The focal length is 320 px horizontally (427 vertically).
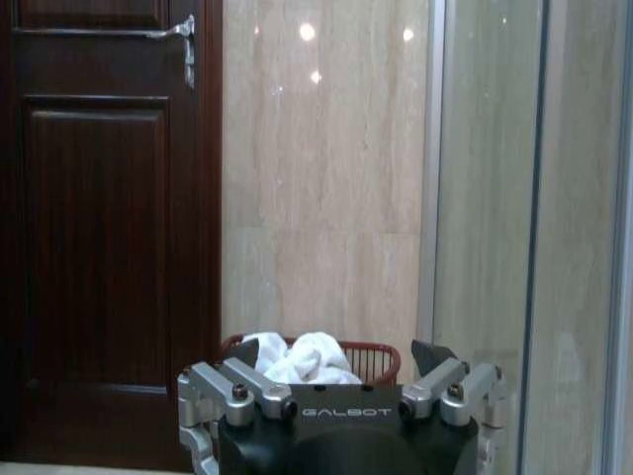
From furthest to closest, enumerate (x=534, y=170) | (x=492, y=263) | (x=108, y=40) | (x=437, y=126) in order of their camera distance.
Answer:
1. (x=108, y=40)
2. (x=437, y=126)
3. (x=492, y=263)
4. (x=534, y=170)

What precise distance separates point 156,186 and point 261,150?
33.9 cm

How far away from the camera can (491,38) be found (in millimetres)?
529

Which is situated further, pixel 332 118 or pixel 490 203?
pixel 332 118

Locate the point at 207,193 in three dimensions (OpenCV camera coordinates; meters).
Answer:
(-0.275, -0.090, 0.775)

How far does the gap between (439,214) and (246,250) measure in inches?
18.48

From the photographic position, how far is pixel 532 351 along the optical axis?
0.398 m

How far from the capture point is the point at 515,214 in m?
0.439

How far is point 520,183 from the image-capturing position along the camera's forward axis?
42.8cm

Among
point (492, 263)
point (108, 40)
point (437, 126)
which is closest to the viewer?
point (492, 263)

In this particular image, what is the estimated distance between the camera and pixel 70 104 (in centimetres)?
89.1

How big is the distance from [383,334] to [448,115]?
418mm

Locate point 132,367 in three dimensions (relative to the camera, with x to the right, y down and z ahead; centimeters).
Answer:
(-55.3, 27.6, 92.9)

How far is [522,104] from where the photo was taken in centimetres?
43.0

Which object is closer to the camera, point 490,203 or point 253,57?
point 490,203

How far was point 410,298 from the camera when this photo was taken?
793 mm

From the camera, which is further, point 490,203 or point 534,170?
point 490,203

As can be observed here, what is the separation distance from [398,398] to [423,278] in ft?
2.180

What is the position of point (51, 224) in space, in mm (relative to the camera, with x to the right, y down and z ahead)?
(-774, -39, 909)

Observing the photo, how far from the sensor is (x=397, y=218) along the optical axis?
2.580ft

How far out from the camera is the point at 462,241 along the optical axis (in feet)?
2.009

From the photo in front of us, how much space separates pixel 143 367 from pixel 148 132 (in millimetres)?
510

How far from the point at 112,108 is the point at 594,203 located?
1067 mm
